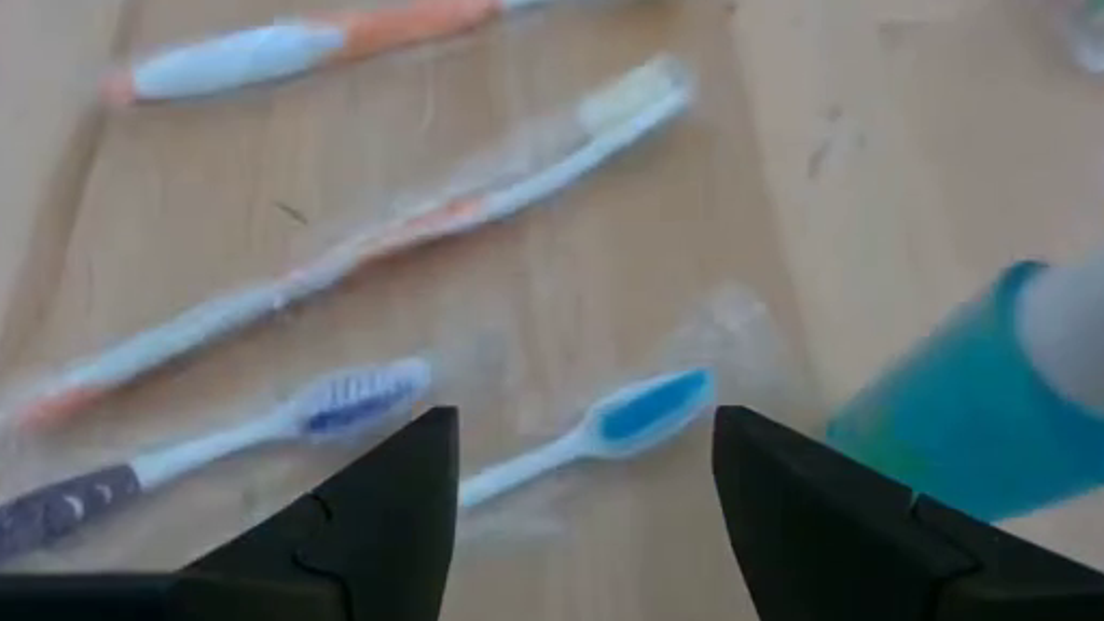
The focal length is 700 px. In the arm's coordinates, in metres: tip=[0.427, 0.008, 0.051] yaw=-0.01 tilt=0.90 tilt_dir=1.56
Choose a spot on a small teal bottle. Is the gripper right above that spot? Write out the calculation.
Small teal bottle: at (1001, 402)
Where the gripper would land: (566, 515)
Gap right in the image ≈ 0.061 m
Gap up in the image ≈ 0.002 m
Image right, in the arm's axes = (cos(yaw), sin(yaw)) = (cos(-0.01), sin(-0.01)) = (1.000, -0.010)
Image up, in the arm's axes = (-sin(yaw), cos(yaw)) = (0.010, 1.000)
Move = gap right × image right + gap up × image up = 0.061 × (1.000, -0.010) + 0.002 × (0.010, 1.000) = (0.061, 0.001) m
Target = tip + move = (0.427, 0.008) + (0.061, 0.001) = (0.488, 0.009) m
Length of the move = √(0.061² + 0.001²) = 0.061 m
Lined up (within 0.02 m)? 0.061 ≥ 0.02, so no
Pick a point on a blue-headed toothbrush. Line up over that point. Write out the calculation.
Blue-headed toothbrush: at (585, 434)
Where the gripper would land: (566, 515)
Gap right in the image ≈ 0.005 m
Gap up in the image ≈ 0.018 m
Image right, in the arm's axes = (cos(yaw), sin(yaw)) = (cos(-0.01), sin(-0.01)) = (1.000, -0.010)
Image up, in the arm's axes = (-sin(yaw), cos(yaw)) = (0.010, 1.000)
Move = gap right × image right + gap up × image up = 0.005 × (1.000, -0.010) + 0.018 × (0.010, 1.000) = (0.005, 0.018) m
Target = tip + move = (0.427, 0.008) + (0.005, 0.018) = (0.432, 0.026) m
Length of the move = √(0.005² + 0.018²) = 0.019 m
Lined up already (within 0.02 m)? 0.019 < 0.02, so yes
